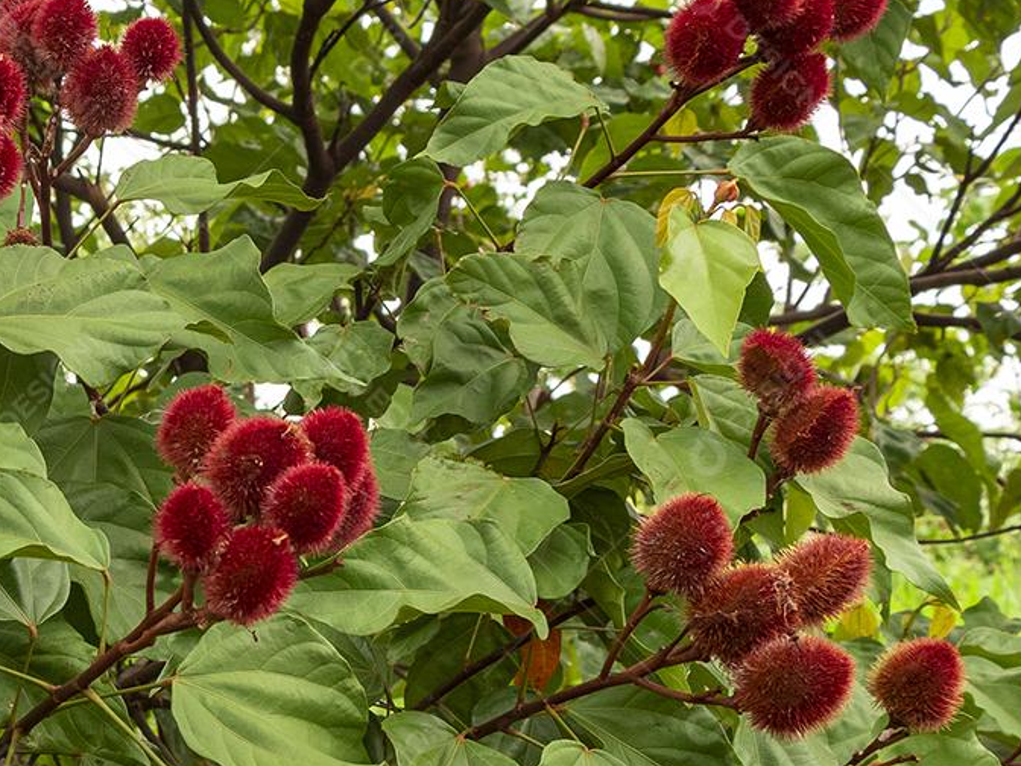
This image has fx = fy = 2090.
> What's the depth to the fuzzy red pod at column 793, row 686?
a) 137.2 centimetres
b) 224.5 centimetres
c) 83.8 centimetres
c
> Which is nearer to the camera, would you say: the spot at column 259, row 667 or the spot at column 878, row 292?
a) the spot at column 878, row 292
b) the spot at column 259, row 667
b
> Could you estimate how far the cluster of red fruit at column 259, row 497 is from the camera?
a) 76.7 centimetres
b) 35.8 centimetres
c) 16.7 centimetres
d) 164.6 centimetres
a
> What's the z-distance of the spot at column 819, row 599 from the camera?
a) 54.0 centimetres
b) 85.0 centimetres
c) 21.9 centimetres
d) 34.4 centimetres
b
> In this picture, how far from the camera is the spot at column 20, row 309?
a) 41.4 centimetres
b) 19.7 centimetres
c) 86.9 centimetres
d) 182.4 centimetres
c
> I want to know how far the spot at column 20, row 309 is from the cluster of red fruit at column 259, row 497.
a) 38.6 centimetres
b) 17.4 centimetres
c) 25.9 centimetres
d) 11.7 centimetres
b
